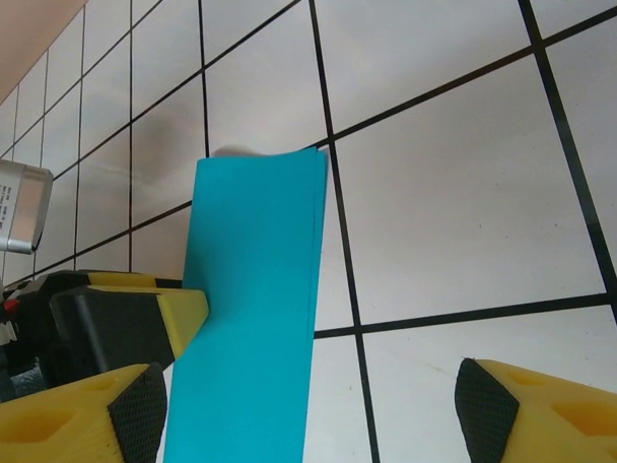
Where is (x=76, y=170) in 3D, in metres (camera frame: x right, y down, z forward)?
(-0.239, -0.063, 0.407)

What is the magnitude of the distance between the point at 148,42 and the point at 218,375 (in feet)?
0.968

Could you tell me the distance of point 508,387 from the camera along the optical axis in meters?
0.074

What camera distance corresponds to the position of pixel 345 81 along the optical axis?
0.216 m

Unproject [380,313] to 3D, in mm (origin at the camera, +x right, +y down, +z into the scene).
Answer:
(33, 37, 184)

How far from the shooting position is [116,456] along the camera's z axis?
0.071 meters

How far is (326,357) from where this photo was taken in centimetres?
19.8

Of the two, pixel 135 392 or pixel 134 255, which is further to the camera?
pixel 134 255

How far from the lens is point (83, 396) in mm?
73

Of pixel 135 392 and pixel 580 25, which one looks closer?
pixel 135 392

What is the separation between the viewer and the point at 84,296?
0.181m

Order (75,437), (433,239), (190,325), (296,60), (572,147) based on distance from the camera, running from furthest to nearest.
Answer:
(296,60) > (190,325) > (433,239) > (572,147) > (75,437)

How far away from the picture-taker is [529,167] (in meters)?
0.156

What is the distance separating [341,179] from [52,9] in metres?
0.512

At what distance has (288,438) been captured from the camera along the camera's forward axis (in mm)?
204

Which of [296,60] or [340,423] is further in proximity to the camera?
[296,60]

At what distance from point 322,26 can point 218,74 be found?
8.9 cm

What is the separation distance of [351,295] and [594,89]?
0.127 m

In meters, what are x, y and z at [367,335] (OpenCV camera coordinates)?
(0.028, 0.048, 0.186)

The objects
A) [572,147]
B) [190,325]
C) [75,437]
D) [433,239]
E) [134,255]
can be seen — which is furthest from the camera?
[134,255]

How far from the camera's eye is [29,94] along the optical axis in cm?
53.4

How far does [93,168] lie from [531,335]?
0.387 meters

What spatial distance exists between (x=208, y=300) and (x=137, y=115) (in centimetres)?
19.8
